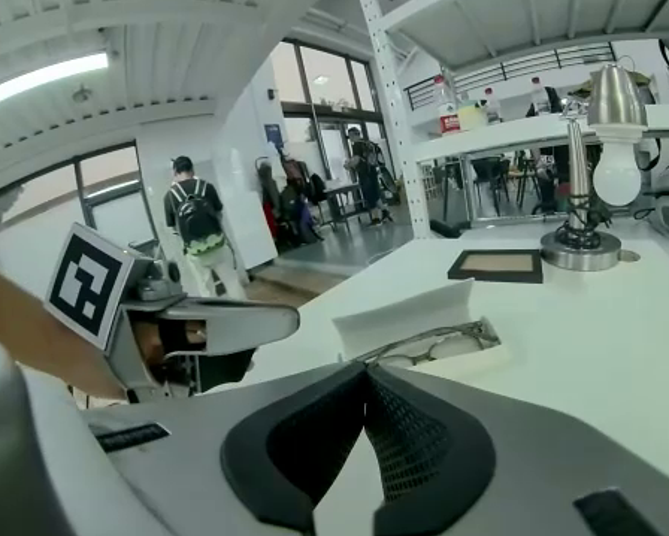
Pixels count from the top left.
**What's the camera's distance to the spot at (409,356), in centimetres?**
20.8 centimetres

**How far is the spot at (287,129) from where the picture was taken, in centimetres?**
369.5 centimetres

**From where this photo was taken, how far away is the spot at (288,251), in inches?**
135.4 inches

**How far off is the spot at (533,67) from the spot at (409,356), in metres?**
6.103 metres

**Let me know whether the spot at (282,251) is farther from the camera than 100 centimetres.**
yes

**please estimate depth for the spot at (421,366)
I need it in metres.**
0.181 metres

